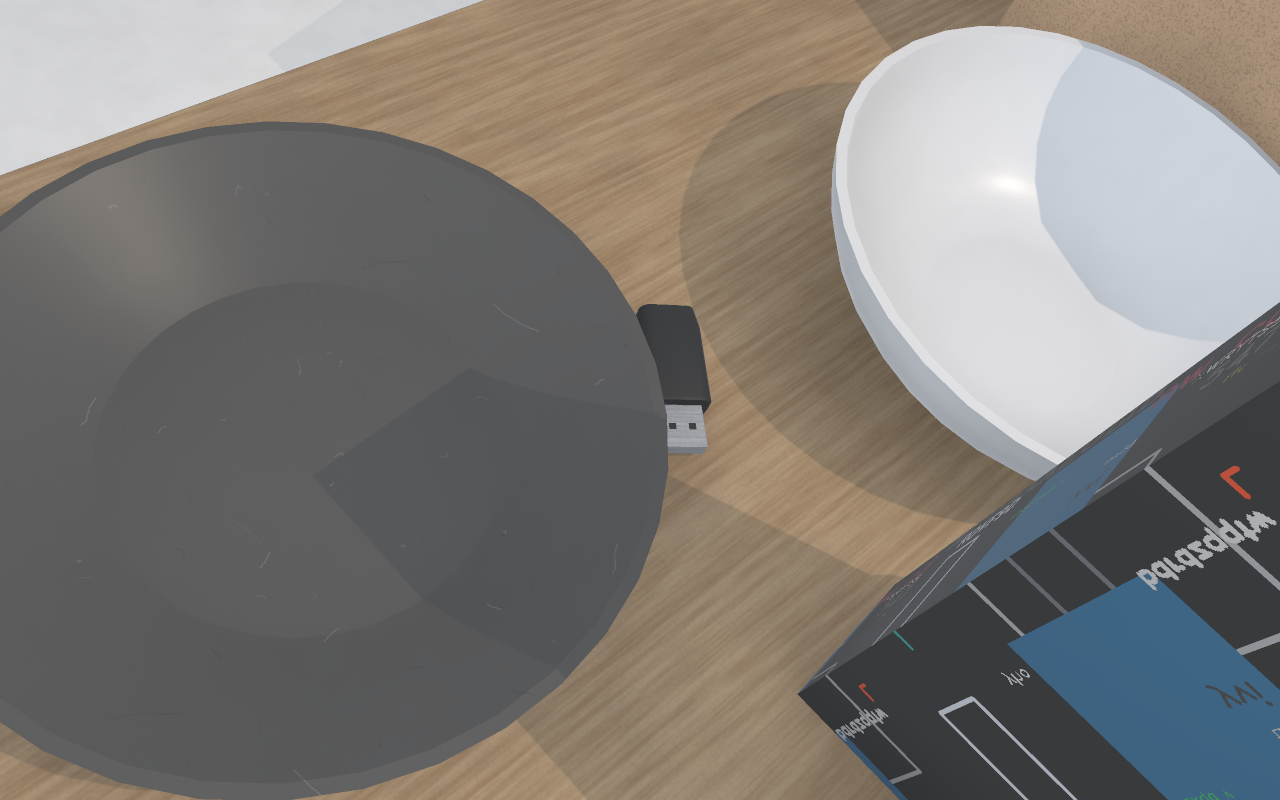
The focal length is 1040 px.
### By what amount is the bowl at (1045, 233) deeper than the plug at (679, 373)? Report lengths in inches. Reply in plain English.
Close to 2.6 inches.

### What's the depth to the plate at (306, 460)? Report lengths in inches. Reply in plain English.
9.4 inches, roughly.

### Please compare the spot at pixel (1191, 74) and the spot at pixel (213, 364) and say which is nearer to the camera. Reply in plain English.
That's the spot at pixel (213, 364).

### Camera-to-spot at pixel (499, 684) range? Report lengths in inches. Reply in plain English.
Depth: 8.2 inches.

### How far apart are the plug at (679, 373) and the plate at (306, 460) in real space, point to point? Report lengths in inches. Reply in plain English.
Around 3.7 inches, point to point.

